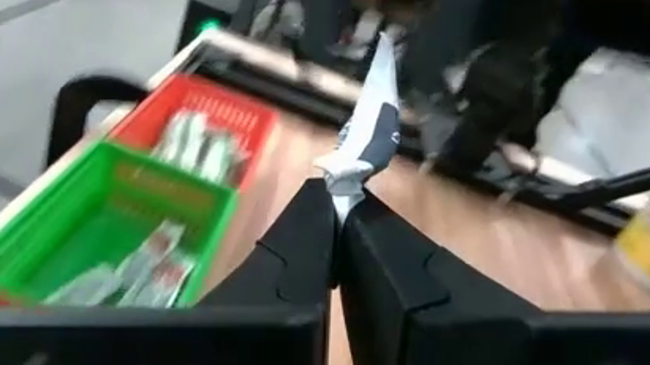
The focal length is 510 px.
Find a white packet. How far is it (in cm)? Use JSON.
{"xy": [370, 127], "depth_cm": 10.1}
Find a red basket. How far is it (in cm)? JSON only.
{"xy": [203, 127], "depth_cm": 46.7}
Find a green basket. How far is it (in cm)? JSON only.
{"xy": [106, 228], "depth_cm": 37.8}
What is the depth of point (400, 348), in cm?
6.3
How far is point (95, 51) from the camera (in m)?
2.435
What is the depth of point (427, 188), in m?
0.604
